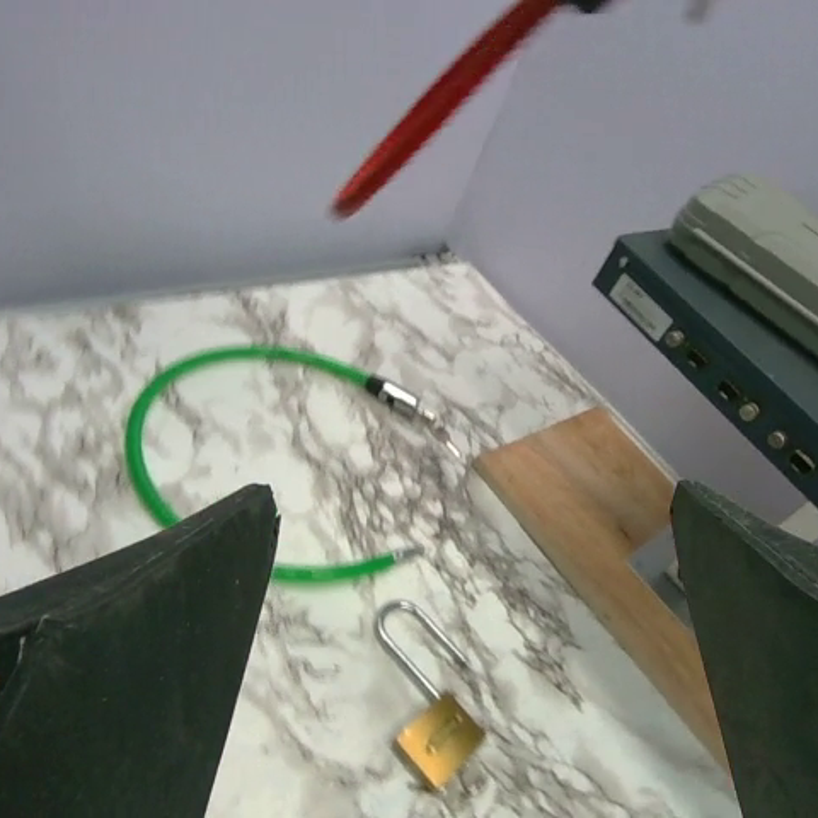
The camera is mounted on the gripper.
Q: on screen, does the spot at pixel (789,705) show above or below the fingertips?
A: The spot at pixel (789,705) appears below the fingertips in the photo.
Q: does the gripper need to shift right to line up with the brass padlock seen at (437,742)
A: No
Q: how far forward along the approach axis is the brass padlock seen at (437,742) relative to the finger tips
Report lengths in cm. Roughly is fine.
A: Around 4 cm forward.
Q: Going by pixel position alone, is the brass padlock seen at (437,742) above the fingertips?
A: No.
